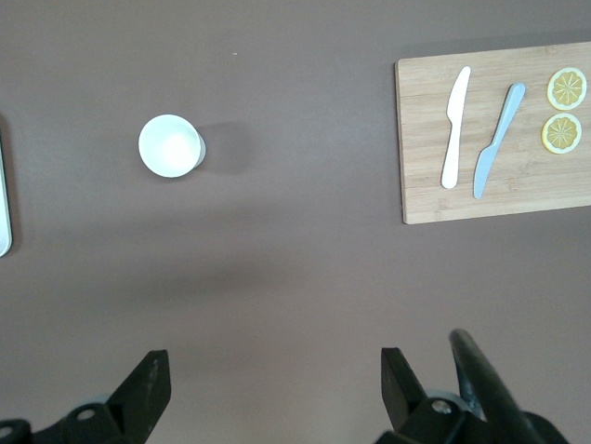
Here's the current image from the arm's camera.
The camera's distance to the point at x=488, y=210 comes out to 0.543 m.
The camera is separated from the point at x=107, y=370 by 0.574 m.
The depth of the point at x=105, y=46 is 0.503 m.
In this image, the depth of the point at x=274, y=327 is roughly 0.572 m.
